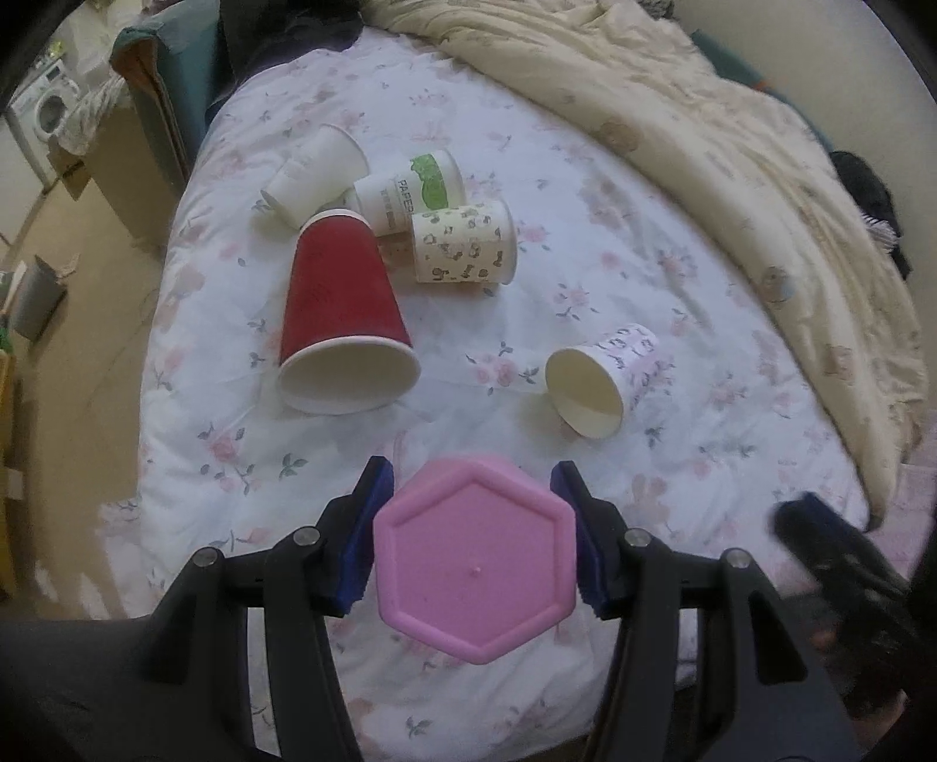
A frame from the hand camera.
Of the pair the beige quilt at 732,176 and the white cup at 314,176, the one farther out is the beige quilt.
Between the big red cup at 340,329 and the floral bedsheet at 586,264, the more distant from the lens is the floral bedsheet.
Checking the pink hexagonal cup at 476,560 against the spotted cup at 463,249, the one with less depth is the pink hexagonal cup.
